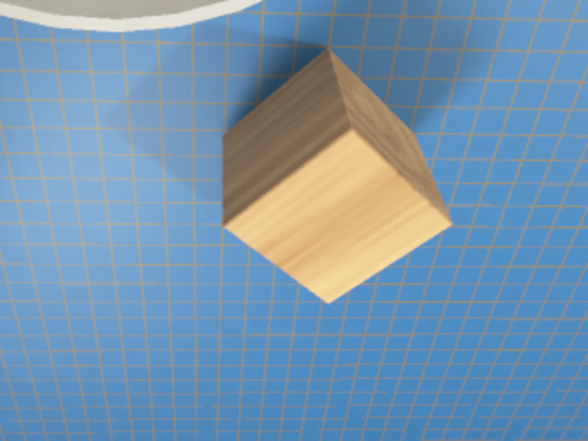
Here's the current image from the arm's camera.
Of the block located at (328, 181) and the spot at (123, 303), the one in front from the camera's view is the block located at (328, 181).
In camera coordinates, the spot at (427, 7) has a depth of 20.5 centimeters.
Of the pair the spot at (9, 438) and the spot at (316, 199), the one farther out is the spot at (9, 438).
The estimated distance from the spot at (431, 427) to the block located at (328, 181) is 22.5 centimeters.
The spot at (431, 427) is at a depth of 36.5 centimeters.
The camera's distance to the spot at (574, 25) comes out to 21.5 centimeters.
